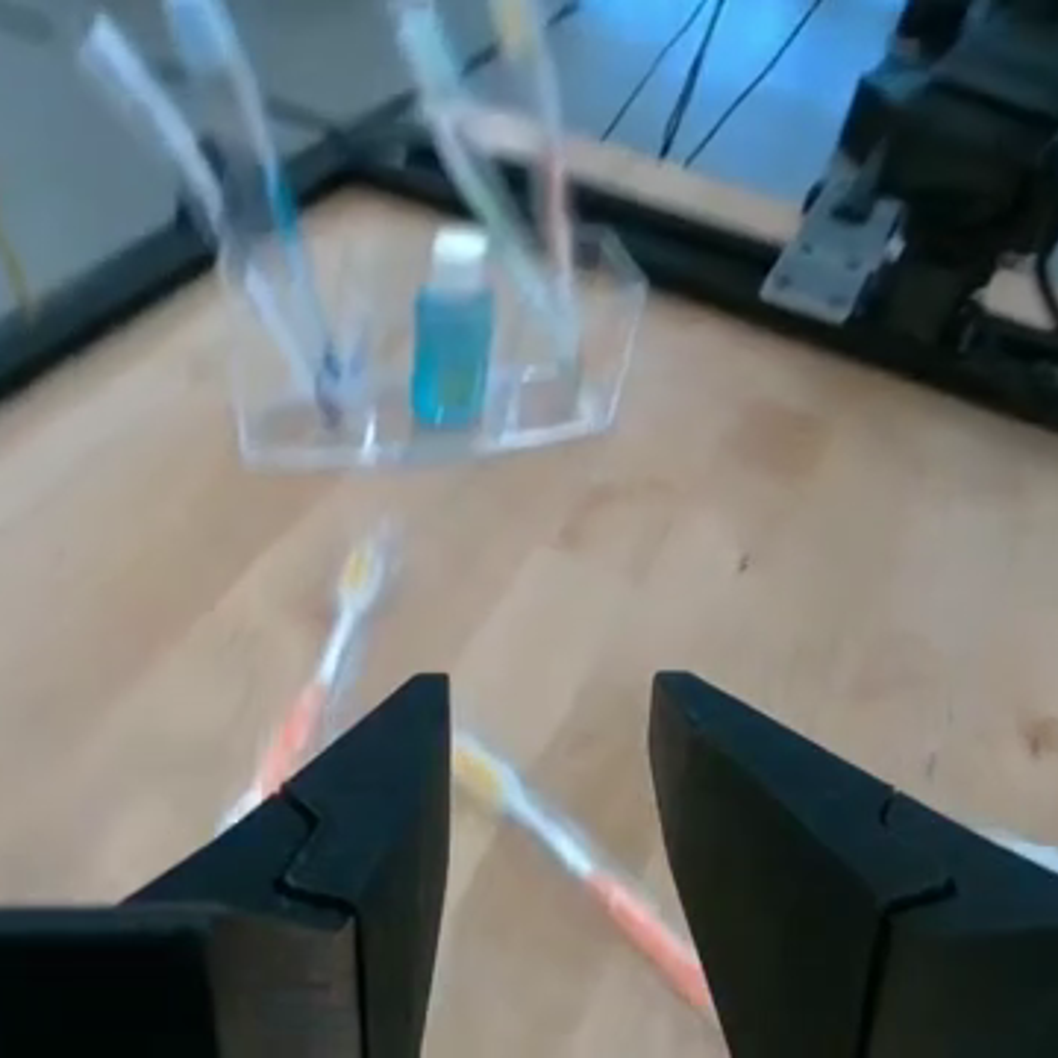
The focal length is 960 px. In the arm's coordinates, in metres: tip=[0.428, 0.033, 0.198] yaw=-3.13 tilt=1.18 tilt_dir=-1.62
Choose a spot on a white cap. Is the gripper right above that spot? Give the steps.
White cap: at (459, 248)
Where the gripper would land: below the picture
Gap right in the picture ≈ 0.003 m
Gap up in the picture ≈ 0.308 m
Picture right, in the arm's axes = (cos(yaw), sin(yaw)) = (cos(-3.13), sin(-3.13)) = (-1.000, -0.012)
Picture up, in the arm's axes = (-sin(yaw), cos(yaw)) = (0.012, -1.000)
Move = gap right · picture right + gap up · picture up = 0.003 · (-1.000, -0.012) + 0.308 · (0.012, -1.000) = (0.001, -0.308) m
Target = tip + move = (0.428, 0.033) + (0.001, -0.308) = (0.429, -0.275) m
Length of the move = √(0.001² + (-0.308)²) = 0.308 m
Lined up (within 0.02 m)? 0.308 ≥ 0.02, so no
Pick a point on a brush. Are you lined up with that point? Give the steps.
Brush: at (492, 783)
Where the gripper would land: below the picture
Gap right in the picture ≈ 0.025 m
Gap up in the picture ≈ 0.115 m
Picture right, in the arm's axes = (cos(yaw), sin(yaw)) = (cos(-3.13), sin(-3.13)) = (-1.000, -0.012)
Picture up, in the arm's axes = (-sin(yaw), cos(yaw)) = (0.012, -1.000)
Move = gap right · picture right + gap up · picture up = 0.025 · (-1.000, -0.012) + 0.115 · (0.012, -1.000) = (-0.024, -0.115) m
Target = tip + move = (0.428, 0.033) + (-0.024, -0.115) = (0.404, -0.082) m
Length of the move = √((-0.024)² + (-0.115)²) = 0.117 m
Lined up (within 0.02 m)? 0.117 ≥ 0.02, so no
